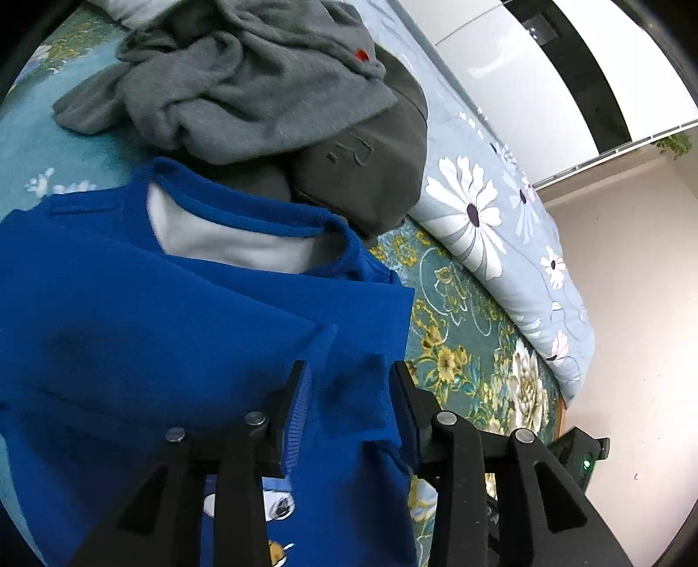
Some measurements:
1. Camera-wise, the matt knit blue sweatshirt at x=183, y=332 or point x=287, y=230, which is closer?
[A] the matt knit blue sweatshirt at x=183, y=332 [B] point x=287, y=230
A
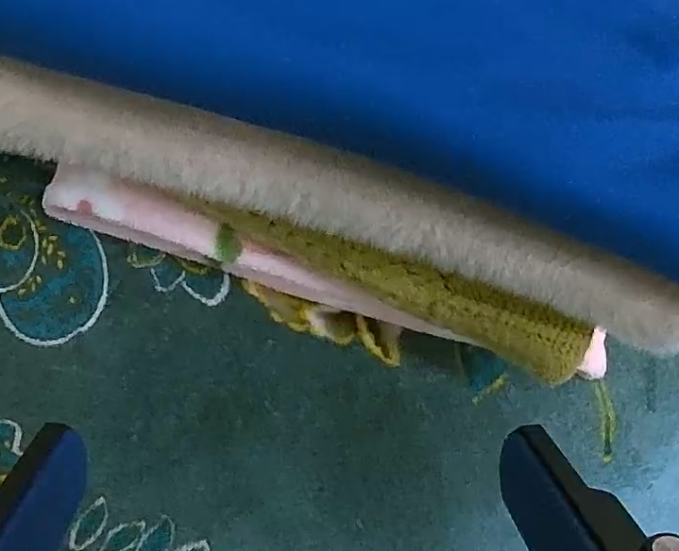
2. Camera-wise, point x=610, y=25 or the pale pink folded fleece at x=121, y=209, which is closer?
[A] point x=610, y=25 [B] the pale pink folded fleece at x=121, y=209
A
